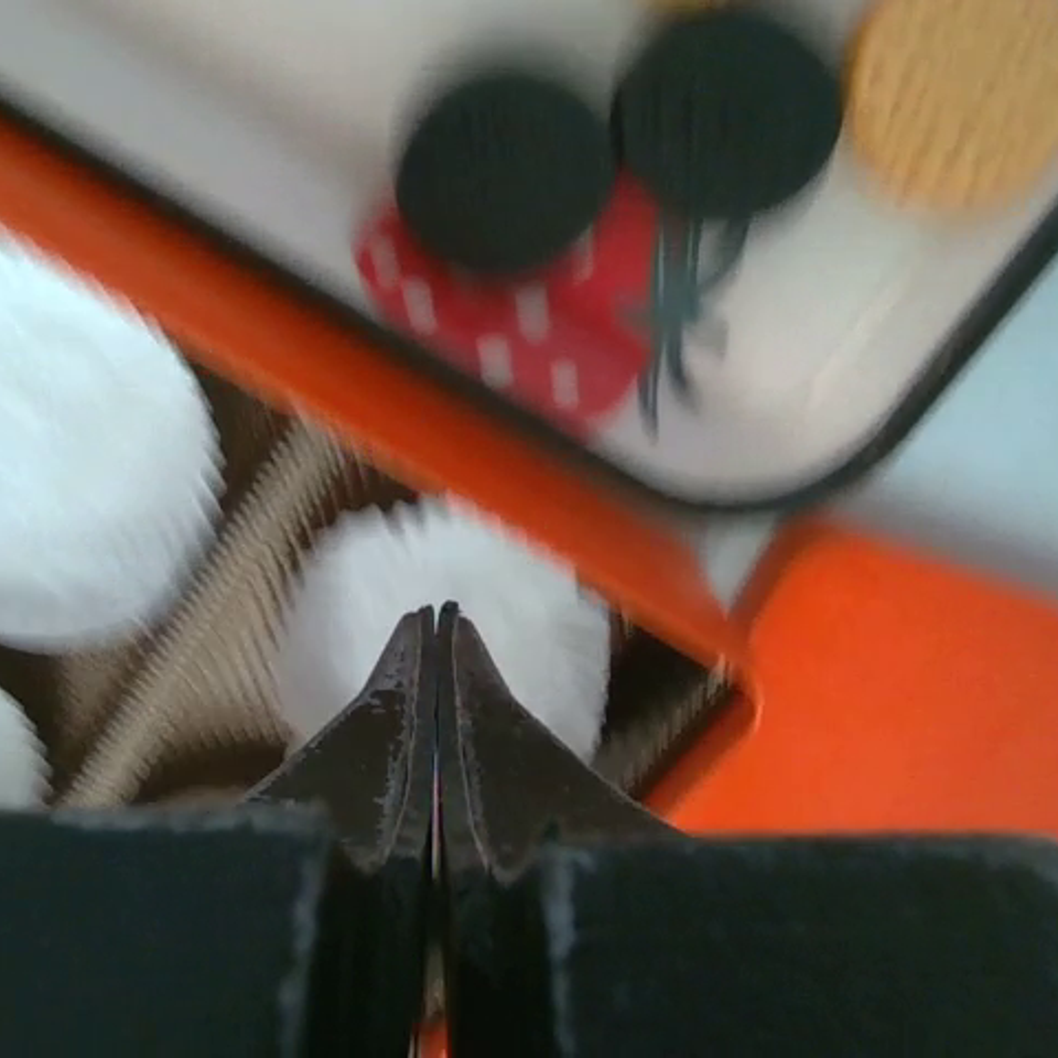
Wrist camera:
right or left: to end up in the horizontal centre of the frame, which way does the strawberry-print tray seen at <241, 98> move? right
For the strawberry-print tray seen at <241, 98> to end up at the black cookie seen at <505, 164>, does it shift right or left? right
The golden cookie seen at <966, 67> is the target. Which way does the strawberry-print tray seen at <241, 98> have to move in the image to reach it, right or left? right
